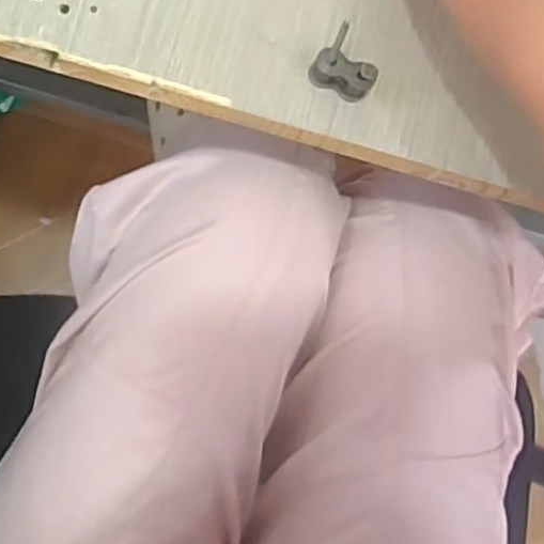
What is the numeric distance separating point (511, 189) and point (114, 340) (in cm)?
19.0

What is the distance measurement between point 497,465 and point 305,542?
0.109 meters

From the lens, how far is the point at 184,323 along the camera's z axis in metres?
0.341

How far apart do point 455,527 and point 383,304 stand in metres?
0.123

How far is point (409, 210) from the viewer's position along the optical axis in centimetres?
36.5

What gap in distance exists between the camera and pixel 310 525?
405 mm

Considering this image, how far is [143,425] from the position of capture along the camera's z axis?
355mm

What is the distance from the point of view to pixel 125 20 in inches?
10.97

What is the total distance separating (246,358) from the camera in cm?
34.4

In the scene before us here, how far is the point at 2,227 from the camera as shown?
3.149ft

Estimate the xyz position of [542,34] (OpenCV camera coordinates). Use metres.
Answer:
(0.085, -0.076, 0.246)

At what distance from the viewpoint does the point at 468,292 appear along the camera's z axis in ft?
1.169

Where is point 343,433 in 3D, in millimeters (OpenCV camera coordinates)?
(35, 81, 380)

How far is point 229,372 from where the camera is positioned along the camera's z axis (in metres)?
0.345

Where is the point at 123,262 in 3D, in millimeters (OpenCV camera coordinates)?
(-76, -5, 367)
